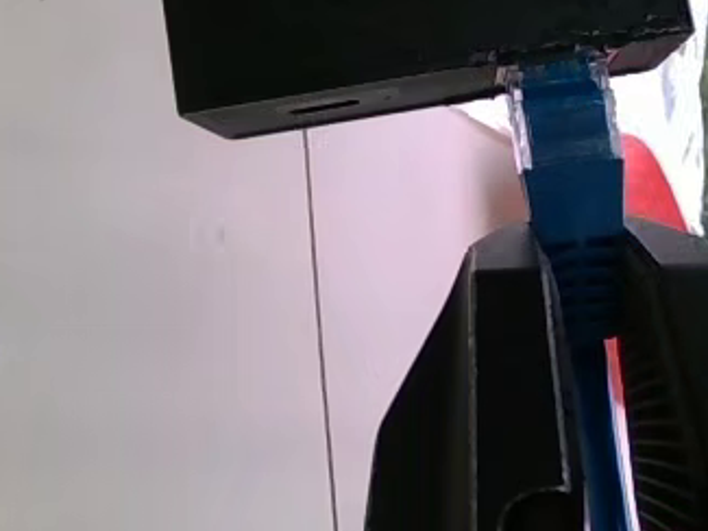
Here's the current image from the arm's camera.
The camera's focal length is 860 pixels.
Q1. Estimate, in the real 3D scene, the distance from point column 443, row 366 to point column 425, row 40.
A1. approximately 3.6cm

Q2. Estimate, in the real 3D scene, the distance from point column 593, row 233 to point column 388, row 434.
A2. approximately 3.4cm

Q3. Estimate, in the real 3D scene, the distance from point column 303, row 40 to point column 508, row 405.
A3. approximately 4.7cm

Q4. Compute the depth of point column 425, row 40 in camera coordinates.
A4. approximately 8.9cm

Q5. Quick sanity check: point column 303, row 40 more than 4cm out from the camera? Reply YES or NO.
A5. YES

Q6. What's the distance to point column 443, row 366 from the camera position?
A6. approximately 7.4cm

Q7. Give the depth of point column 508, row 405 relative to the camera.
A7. approximately 6.6cm

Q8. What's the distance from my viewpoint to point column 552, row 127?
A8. approximately 8.8cm

